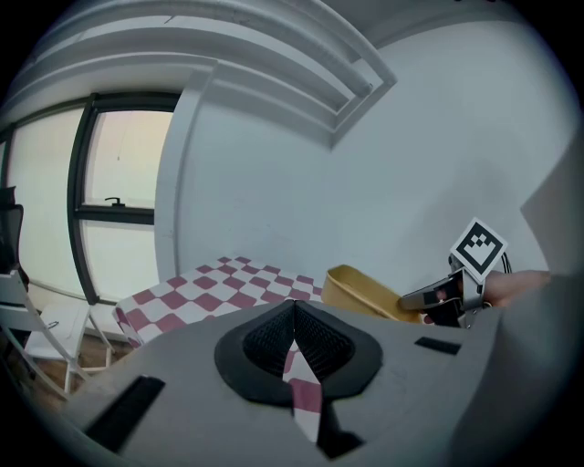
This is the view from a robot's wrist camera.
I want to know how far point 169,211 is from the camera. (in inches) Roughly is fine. about 21 inches
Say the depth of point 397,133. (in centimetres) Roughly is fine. about 52 centimetres
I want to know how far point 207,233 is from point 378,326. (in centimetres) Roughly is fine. about 83 centimetres
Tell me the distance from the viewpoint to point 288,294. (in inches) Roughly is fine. about 20 inches
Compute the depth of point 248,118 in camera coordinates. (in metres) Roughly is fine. about 0.63 metres
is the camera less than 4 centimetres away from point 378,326 no
